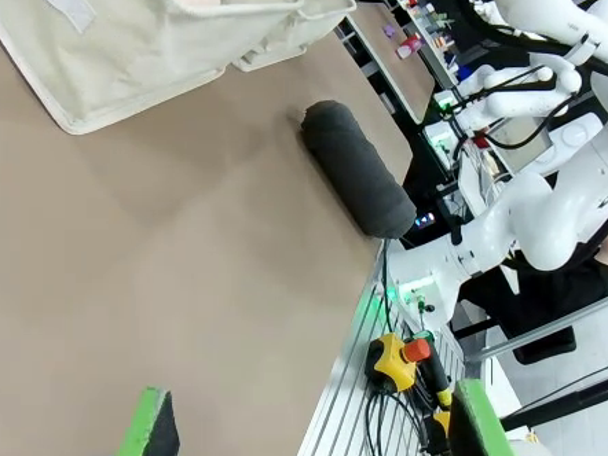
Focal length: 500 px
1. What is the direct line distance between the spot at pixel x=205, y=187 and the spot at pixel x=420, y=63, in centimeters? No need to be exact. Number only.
255
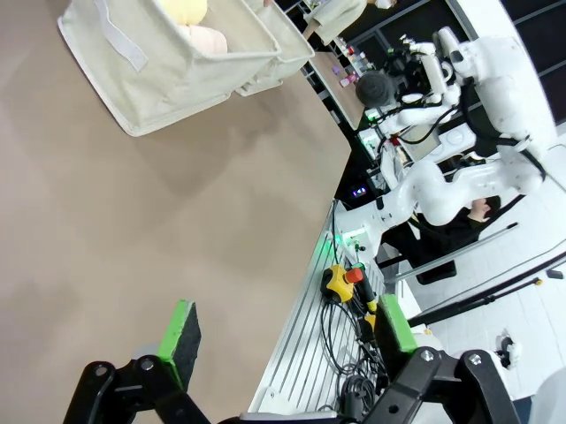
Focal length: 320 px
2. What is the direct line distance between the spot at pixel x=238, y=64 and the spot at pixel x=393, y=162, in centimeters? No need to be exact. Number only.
224
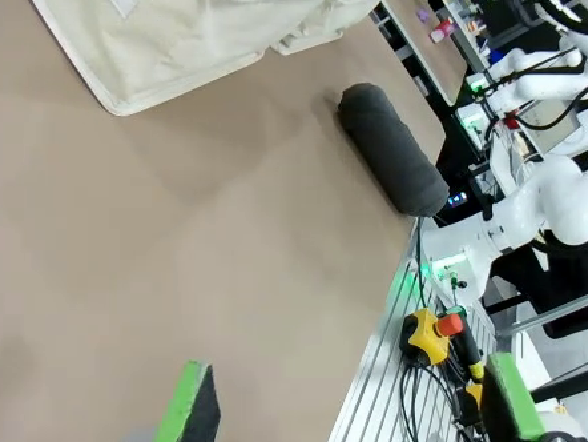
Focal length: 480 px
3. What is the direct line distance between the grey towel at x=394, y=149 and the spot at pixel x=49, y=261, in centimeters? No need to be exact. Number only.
48
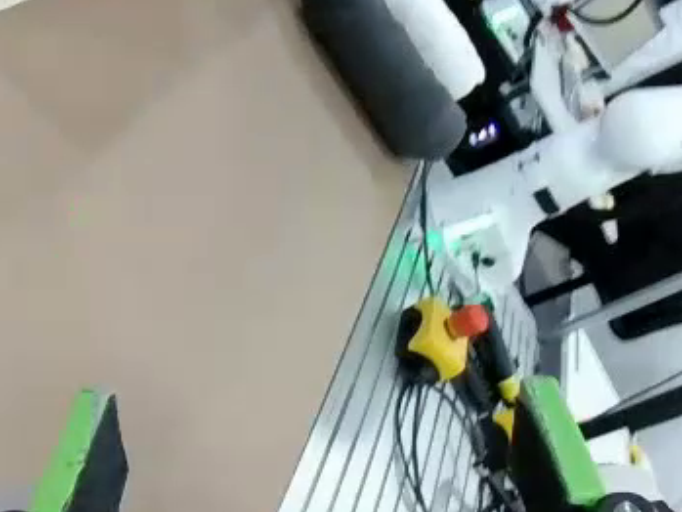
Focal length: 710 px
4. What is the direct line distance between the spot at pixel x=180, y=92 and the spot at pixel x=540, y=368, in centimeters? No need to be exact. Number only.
99
